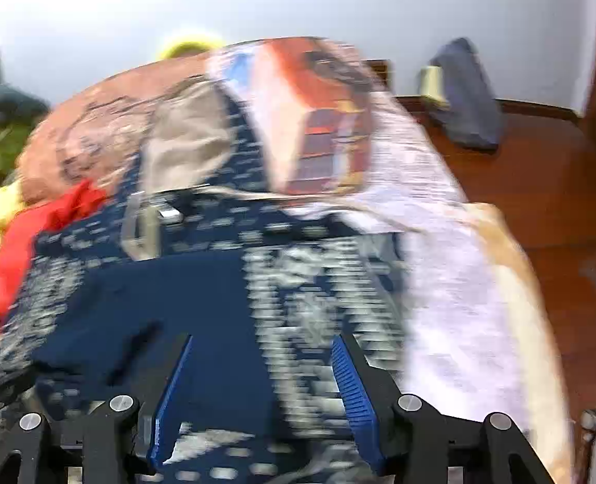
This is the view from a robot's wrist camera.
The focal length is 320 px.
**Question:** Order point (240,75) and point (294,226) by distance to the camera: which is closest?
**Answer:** Point (294,226) is nearer the lens.

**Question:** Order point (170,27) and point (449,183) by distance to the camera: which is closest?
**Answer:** Point (449,183) is nearer the lens.

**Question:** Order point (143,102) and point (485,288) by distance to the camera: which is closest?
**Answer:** Point (485,288) is nearer the lens.

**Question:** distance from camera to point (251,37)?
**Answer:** 45.3 in from the camera.

